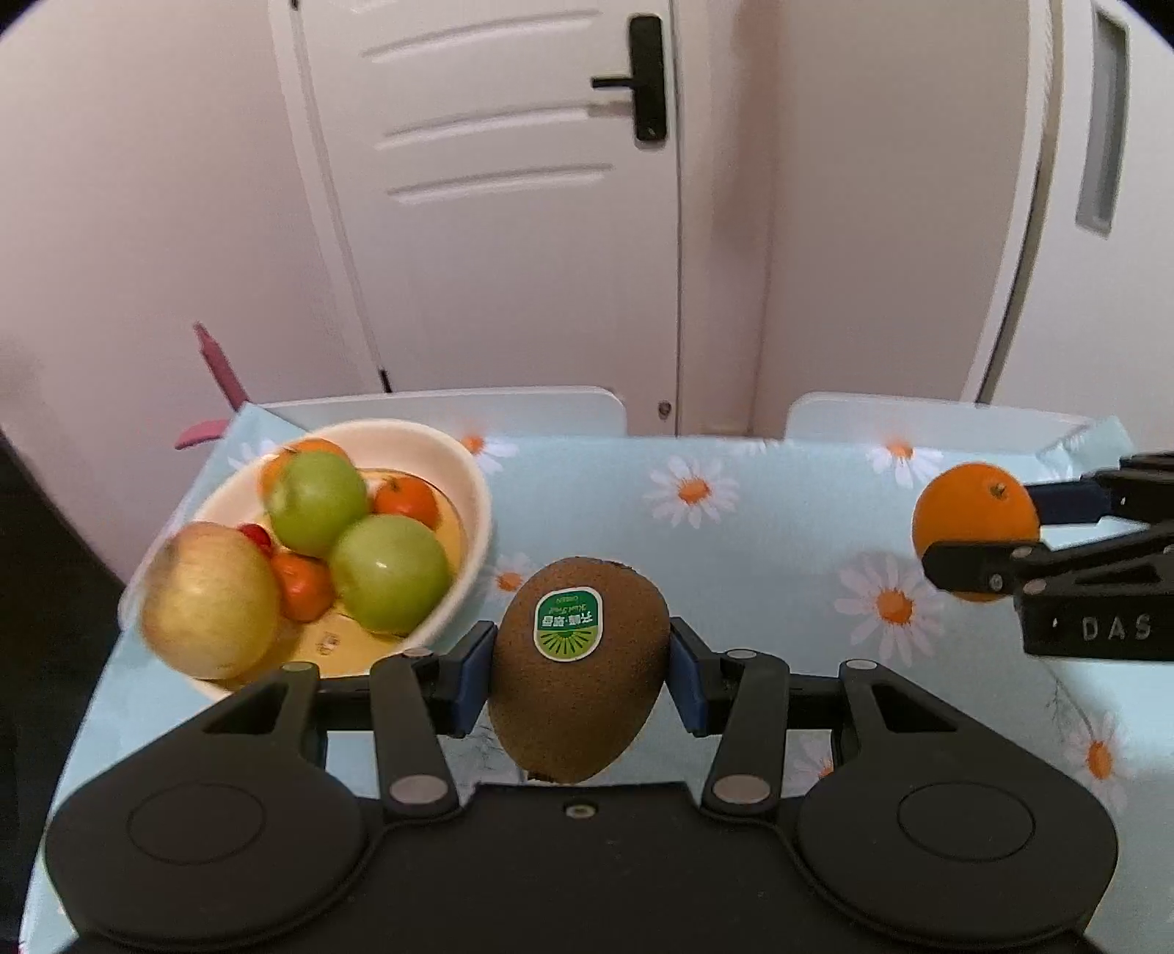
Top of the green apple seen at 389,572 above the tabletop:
2.2 inches
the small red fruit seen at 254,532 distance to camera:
10.7 inches
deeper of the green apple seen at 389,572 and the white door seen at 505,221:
the white door
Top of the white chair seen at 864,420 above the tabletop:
1.2 inches
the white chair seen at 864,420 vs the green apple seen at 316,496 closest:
the green apple
